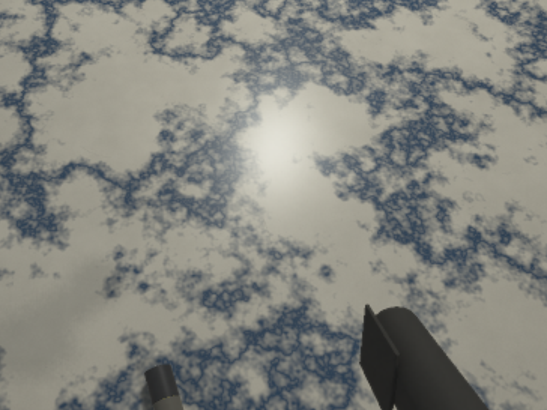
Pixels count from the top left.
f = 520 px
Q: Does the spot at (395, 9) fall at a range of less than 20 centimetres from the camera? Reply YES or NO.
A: NO
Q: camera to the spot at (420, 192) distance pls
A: 35.0 centimetres, roughly.
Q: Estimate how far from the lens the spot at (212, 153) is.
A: About 34.8 centimetres from the camera.
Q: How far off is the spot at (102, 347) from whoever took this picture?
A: Its depth is about 27.0 centimetres.
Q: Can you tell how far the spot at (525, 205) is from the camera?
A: Looks like 35.5 centimetres.
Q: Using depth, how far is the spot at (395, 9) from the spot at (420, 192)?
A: I get 17.8 centimetres.
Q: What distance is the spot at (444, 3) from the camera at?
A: Looks like 45.7 centimetres.
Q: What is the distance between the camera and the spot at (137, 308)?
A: It's roughly 28.4 centimetres from the lens.
